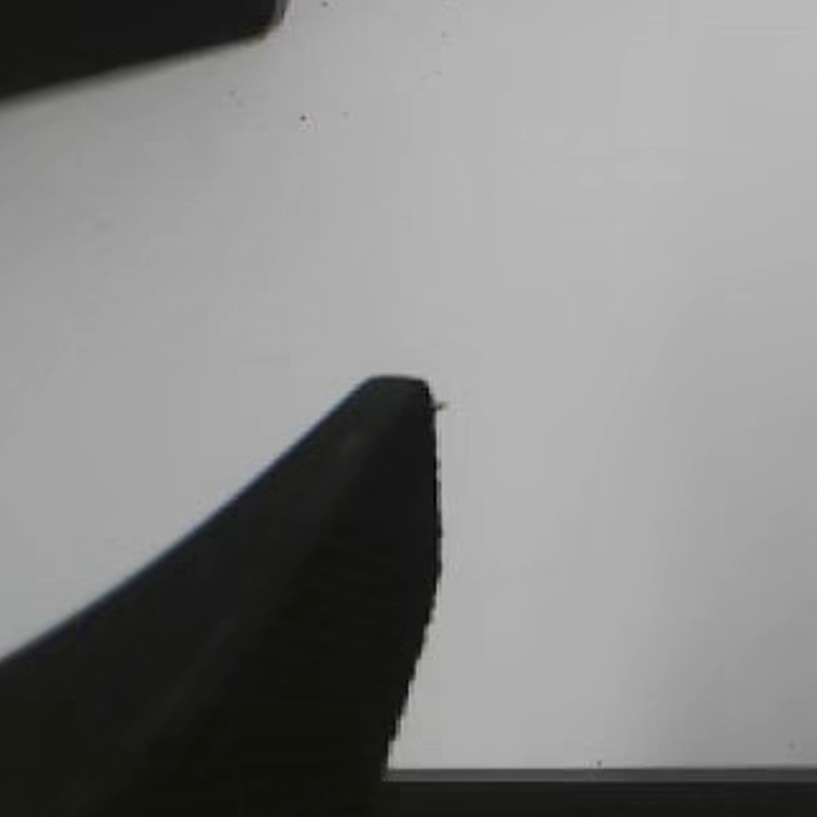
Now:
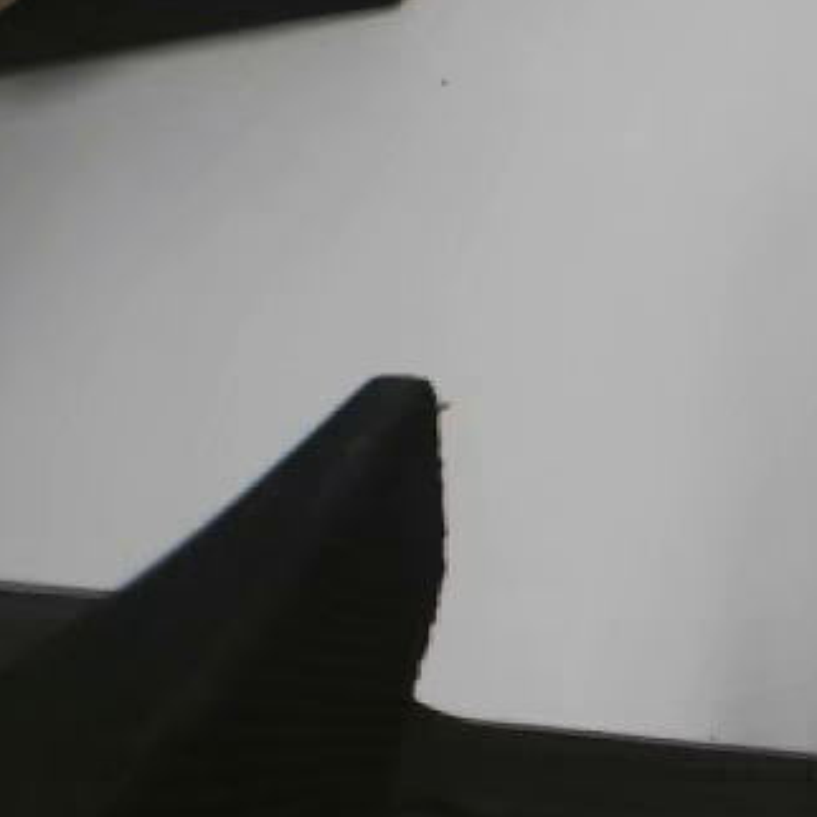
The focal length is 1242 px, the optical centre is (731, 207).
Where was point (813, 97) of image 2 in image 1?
[700, 103]
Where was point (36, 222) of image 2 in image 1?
out of view
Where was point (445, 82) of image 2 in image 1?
[314, 116]
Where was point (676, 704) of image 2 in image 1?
[594, 737]
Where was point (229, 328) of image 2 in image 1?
[83, 384]
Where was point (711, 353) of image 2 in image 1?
[611, 365]
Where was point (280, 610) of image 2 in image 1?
on the gripper
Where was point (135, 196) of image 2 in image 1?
out of view
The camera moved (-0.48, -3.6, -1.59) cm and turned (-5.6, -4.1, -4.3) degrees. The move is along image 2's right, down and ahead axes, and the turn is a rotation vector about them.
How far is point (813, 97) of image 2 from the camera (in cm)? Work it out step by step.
In image 1: (700, 103)
Lens distortion: small
Corrected for the turn = (700, 103) rotated by (5.6, 4.1, 4.3) degrees = (802, -19)
Shift in y = -19 - 97 = -116 px
Pixels from centre = -19 - 207 = -226 px
Depth = (focal length × move down - pixels from centre × move ahead) / shift = (1242 × (-3.6) - (-226) × (-1.59)) / (-116) = (-4471.2 - 359.34) / (-116) = -4830.54 / (-116) = 41.6 cm
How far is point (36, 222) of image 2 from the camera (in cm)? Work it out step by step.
In image 1: out of view, so can't triangulate
Depth by eye ≈ 41.3 cm
